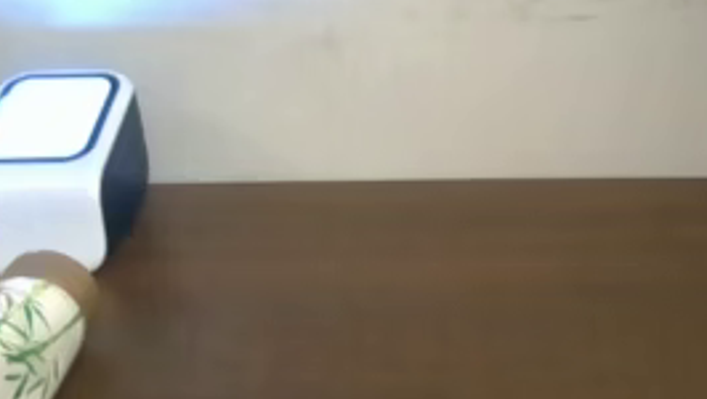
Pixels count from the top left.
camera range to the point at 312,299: 19.3 inches
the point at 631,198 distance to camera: 22.8 inches
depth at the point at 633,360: 16.1 inches
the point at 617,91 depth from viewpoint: 23.4 inches
